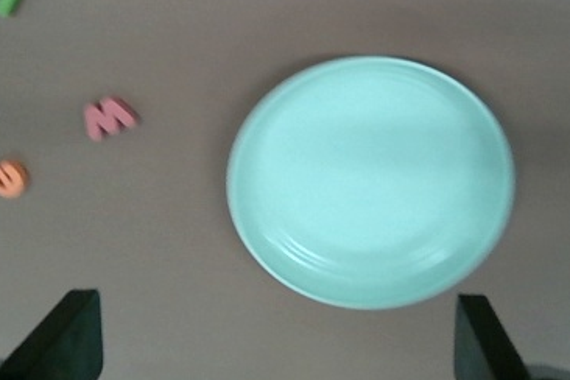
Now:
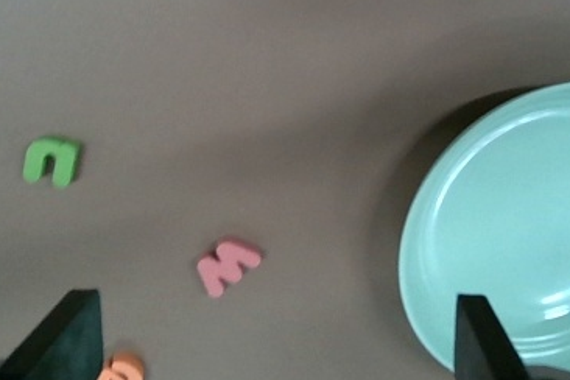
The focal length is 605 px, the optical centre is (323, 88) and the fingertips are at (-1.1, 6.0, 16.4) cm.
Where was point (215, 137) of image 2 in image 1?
[125, 16]
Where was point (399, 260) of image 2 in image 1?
[230, 150]
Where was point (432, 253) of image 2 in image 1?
[262, 157]
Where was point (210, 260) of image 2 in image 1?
[95, 108]
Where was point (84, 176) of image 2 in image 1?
[20, 14]
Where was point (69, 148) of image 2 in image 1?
out of view
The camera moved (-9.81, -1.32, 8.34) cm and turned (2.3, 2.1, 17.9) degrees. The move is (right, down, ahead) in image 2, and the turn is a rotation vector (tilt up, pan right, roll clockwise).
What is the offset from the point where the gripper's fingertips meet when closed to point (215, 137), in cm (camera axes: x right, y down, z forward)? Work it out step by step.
In image 1: (125, 16)
Lens distortion: small
Corrected for the turn = (125, 16) rotated by (-2.3, -2.1, -17.9) degrees = (92, 108)
Shift in x = 92 - 215 = -123 px
Pixels from centre = 92 - 323 = -231 px
Depth = (focal length * move right - pixels from centre * move ahead) / shift = (605 * (-9.81) - (-231) * 8.34) / (-123) = (-5935.05 - (-1926.54)) / (-123) = -4008.51 / (-123) = 32.6 cm
Right of the camera = (x - centre x) * depth / focal length = (215 - 323) * 32.6 / 605 = -5.8 cm
Down from the camera = (y - centre y) * depth / focal length = (137 - 88) * 32.6 / 605 = 2.6 cm
From the fingertips = (right, down, depth) - fingertips = (-5.8, 2.6, 32.6) - (-1.1, 6.0, 16.4) = (-4.7, -3.4, 16.2) cm
Is that point where the fingertips would close? no
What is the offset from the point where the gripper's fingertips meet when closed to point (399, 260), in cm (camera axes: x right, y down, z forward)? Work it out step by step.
In image 1: (230, 150)
Lens distortion: small
Corrected for the turn = (230, 150) rotated by (-2.3, -2.1, -17.9) degrees = (235, 204)
Shift in x = 235 - 399 = -164 px
Pixels from centre = 235 - 323 = -88 px
Depth = (focal length * move right - pixels from centre * move ahead) / shift = (605 * (-9.81) - (-88) * 8.34) / (-164) = (-5935.05 - (-733.92)) / (-164) = -5201.13 / (-164) = 31.7 cm
Right of the camera = (x - centre x) * depth / focal length = (399 - 323) * 31.7 / 605 = 4.0 cm
Down from the camera = (y - centre y) * depth / focal length = (260 - 88) * 31.7 / 605 = 9.0 cm
From the fingertips = (right, down, depth) - fingertips = (4.0, 9.0, 31.7) - (-1.1, 6.0, 16.4) = (5.1, 3.0, 15.3) cm
Is that point where the fingertips would close? no
